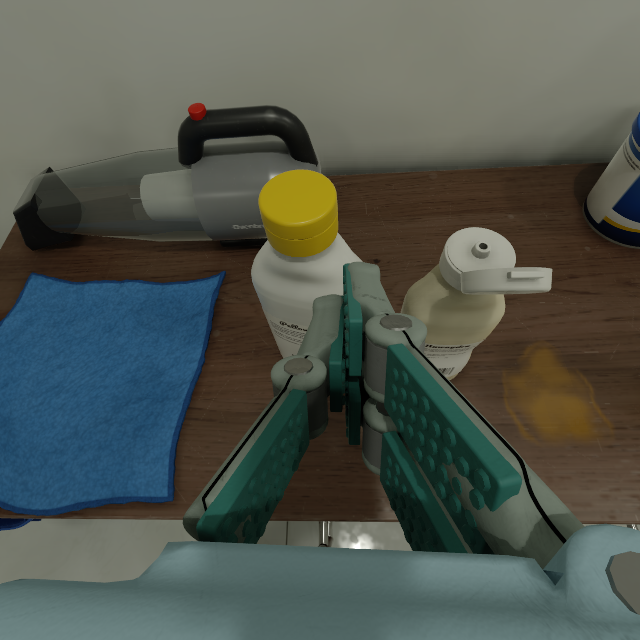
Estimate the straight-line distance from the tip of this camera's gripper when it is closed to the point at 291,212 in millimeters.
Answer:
74

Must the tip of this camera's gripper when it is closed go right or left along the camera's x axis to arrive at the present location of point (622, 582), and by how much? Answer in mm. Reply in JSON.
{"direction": "right", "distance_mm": 20}

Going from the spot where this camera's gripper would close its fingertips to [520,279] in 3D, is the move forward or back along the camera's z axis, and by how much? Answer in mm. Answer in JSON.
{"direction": "forward", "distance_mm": 23}

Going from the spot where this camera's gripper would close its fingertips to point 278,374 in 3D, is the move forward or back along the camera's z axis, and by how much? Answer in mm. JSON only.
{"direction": "back", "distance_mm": 38}

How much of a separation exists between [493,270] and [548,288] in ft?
0.085

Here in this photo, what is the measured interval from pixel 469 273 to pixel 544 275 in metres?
0.030

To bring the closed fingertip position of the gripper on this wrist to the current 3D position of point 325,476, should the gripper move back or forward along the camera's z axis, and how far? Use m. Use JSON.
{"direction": "forward", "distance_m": 0.183}

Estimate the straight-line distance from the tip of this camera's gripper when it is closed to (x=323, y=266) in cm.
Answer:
7.8

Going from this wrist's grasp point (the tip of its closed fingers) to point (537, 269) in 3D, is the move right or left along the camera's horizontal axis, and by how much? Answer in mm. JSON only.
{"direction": "right", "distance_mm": 84}

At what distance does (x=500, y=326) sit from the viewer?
1.215ft

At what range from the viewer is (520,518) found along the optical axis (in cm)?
4.7

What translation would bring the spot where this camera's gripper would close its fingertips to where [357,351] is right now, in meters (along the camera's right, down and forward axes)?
(0.001, 0.003, -0.035)

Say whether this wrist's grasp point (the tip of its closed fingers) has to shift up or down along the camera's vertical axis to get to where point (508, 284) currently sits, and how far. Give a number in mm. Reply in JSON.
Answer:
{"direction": "up", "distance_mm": 21}

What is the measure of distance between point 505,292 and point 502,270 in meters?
0.014

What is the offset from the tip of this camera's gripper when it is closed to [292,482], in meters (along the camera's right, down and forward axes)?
(-0.033, 0.137, 0.182)

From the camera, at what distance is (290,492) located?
0.308 m

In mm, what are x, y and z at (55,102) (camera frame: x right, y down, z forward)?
(-316, -260, 426)

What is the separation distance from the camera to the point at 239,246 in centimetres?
44.4

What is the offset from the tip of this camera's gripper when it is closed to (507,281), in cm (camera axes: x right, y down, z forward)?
(7.2, -2.2, 2.5)

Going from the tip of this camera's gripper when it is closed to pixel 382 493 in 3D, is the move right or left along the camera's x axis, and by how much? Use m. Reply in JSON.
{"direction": "right", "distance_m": 0.044}
